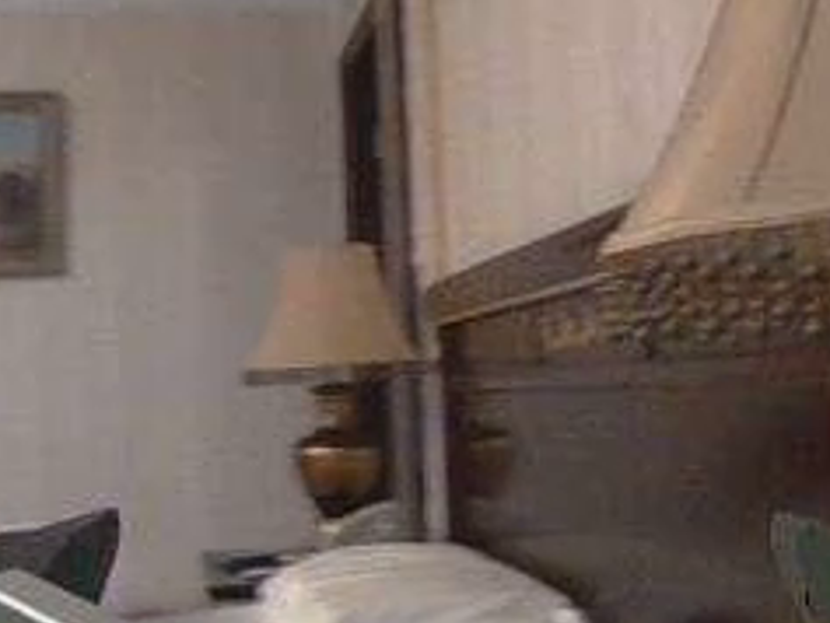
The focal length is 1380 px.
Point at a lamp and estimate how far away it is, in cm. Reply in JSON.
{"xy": [334, 334], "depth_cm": 312.3}
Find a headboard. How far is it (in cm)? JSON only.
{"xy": [628, 474], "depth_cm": 173.8}
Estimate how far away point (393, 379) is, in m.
3.49
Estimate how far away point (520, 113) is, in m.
2.39
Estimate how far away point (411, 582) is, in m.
2.11
